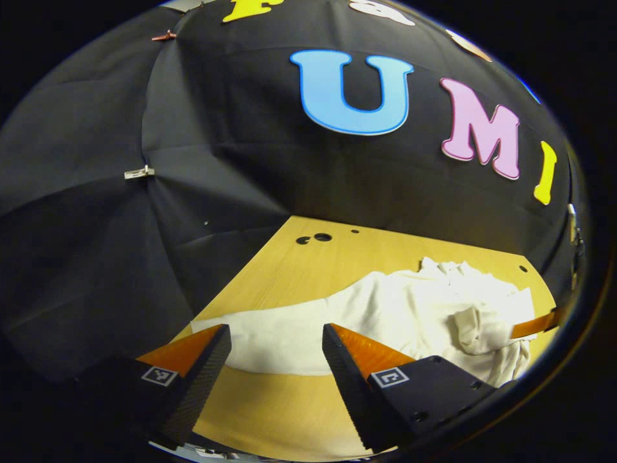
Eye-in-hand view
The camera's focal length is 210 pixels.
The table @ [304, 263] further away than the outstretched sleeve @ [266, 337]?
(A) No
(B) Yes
(B)
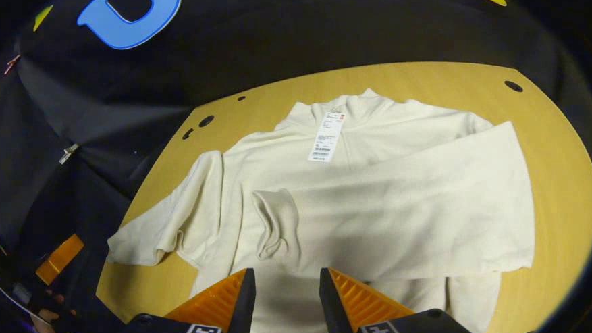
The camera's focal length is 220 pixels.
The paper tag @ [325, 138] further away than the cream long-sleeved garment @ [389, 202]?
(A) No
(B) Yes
(B)
